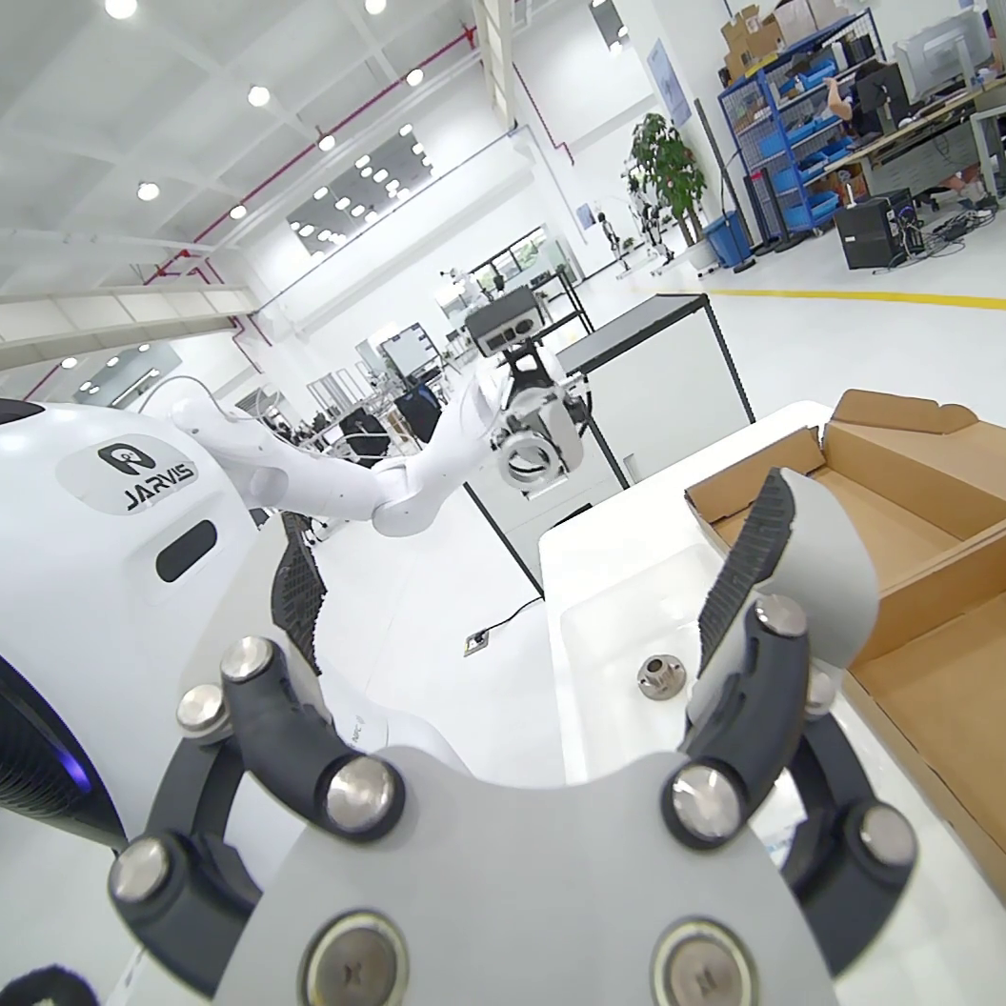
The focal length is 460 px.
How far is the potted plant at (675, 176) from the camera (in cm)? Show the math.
Physical span ~ 43.6 cm
Endpoints: (655, 189), (696, 164)
Apparent span = sqrt((696 - 655)**2 + (189 - 164)**2) = 48 px
Depth = focal length * physical span / apparent span = 460 * 43.6 / 48 = 417.8 cm
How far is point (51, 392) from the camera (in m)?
5.633
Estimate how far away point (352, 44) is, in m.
4.354
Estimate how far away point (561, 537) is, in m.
0.915
